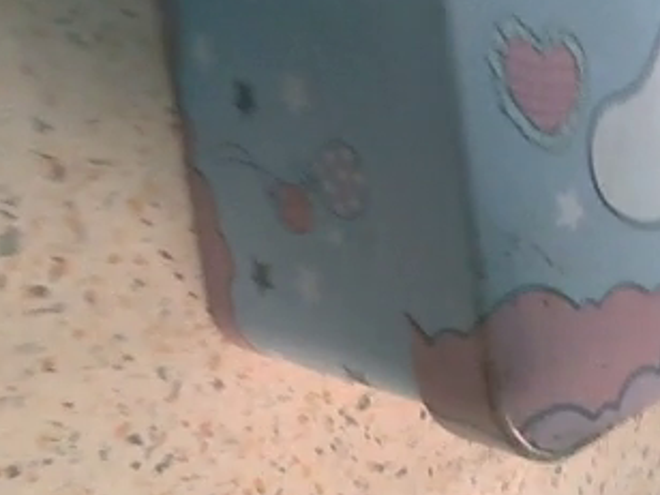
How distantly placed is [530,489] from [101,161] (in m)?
0.145

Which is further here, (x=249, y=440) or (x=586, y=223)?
(x=249, y=440)

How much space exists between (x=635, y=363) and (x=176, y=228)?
8.5 cm

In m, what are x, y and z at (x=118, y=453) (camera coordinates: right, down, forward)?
(-0.038, 0.037, 0.154)

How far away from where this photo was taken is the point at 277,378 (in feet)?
0.570

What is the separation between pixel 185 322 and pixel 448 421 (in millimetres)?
66

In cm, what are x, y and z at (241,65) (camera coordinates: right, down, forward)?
(-1.4, -3.0, 13.5)

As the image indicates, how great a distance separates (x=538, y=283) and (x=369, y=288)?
0.025m

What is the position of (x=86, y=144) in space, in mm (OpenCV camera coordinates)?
(-43, -18, 146)

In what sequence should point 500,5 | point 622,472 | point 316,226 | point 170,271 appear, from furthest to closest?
point 622,472
point 170,271
point 316,226
point 500,5

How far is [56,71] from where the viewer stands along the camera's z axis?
0.468ft

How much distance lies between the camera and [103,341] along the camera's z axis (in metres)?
0.151

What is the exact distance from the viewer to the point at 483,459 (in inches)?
8.38

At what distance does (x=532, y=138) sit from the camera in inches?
4.05

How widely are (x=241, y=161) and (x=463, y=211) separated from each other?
53 millimetres

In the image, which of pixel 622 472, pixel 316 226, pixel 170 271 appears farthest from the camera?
pixel 622 472

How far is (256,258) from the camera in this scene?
0.144m

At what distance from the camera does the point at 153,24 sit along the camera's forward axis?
0.152m

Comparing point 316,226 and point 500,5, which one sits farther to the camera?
point 316,226

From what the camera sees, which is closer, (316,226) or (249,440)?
(316,226)

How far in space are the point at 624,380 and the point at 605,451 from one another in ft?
0.455

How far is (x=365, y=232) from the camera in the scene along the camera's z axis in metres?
0.116

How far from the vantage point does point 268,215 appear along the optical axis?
0.451 ft
